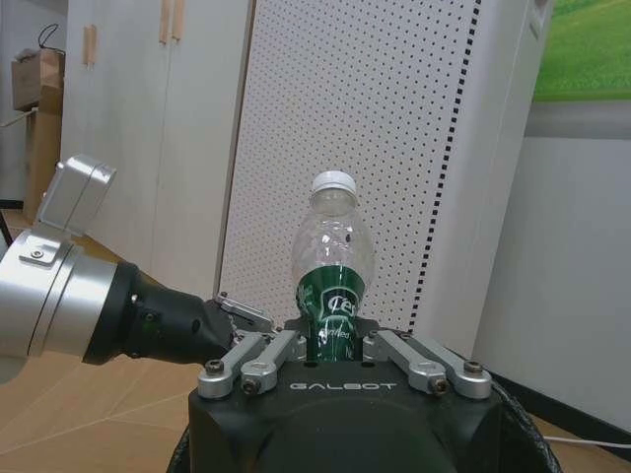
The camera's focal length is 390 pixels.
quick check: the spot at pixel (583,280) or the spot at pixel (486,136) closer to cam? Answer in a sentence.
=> Pretty sure it's the spot at pixel (486,136).
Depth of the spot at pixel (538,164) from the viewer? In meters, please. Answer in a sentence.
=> It's about 0.936 meters away.
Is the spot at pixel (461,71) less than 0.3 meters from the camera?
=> No
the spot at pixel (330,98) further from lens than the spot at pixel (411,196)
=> Yes
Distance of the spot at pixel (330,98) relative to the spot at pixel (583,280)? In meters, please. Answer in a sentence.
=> It comes to 0.705 meters.
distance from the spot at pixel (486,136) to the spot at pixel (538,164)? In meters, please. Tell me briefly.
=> About 0.405 meters apart.
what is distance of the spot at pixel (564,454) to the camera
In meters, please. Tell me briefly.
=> Looks like 0.824 meters.
